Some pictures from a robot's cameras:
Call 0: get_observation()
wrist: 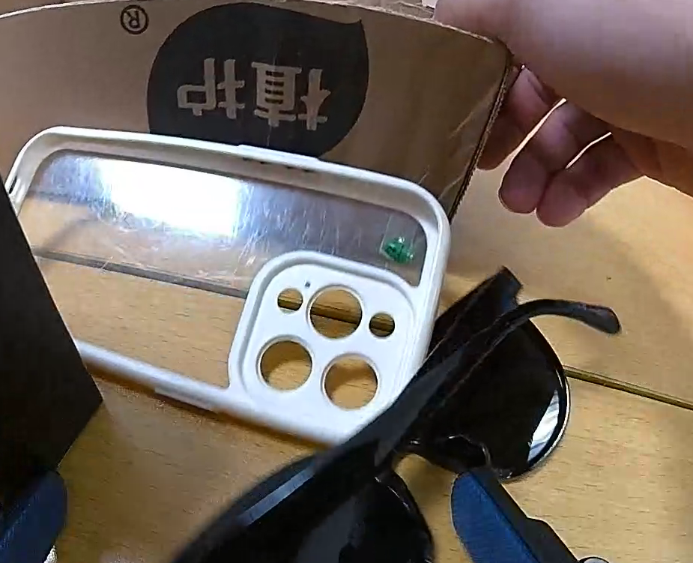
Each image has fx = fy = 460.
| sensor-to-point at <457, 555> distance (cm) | 10.7 |
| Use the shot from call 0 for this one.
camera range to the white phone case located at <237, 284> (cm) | 14.2 |
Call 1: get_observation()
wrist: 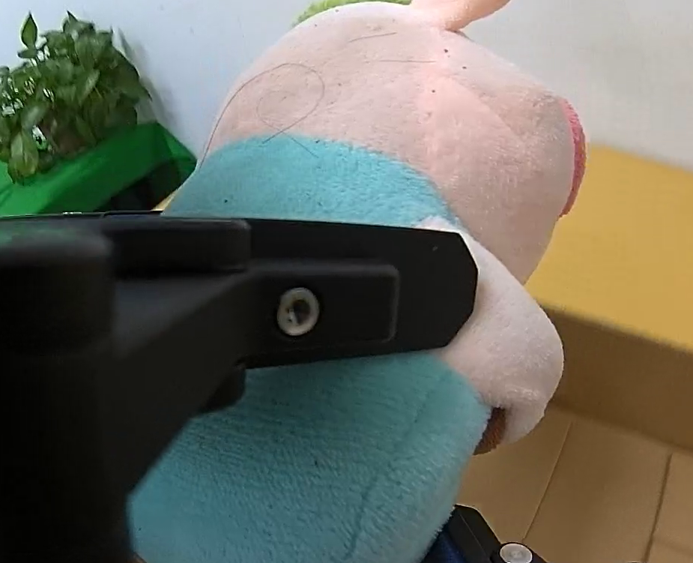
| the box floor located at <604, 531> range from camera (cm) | 20.7 |
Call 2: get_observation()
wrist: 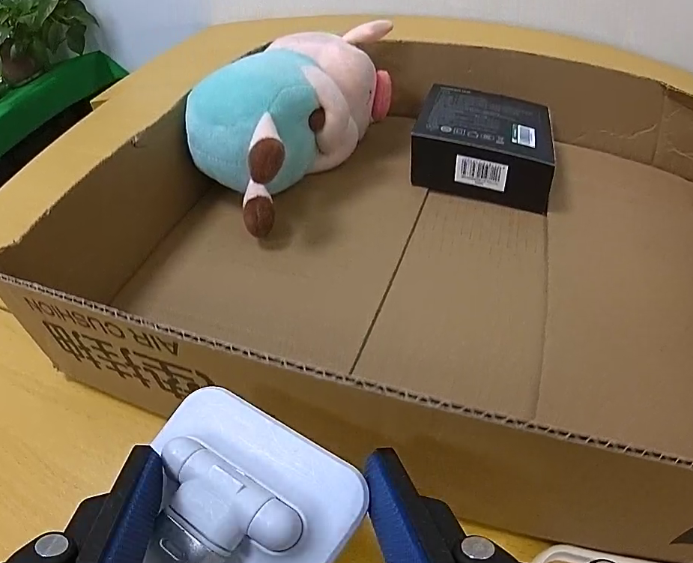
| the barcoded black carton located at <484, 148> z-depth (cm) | 29.1 |
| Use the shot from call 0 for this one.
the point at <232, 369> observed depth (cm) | 12.3 |
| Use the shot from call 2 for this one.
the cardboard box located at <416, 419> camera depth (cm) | 13.0 |
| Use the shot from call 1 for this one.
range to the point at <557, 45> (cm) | 60.6 |
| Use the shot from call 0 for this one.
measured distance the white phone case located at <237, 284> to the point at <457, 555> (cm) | 10.4 |
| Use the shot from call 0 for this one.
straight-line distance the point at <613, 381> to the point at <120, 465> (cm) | 16.9 |
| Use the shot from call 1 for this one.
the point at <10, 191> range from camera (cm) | 89.7 |
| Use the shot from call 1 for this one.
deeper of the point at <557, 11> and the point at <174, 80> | point at <174, 80> |
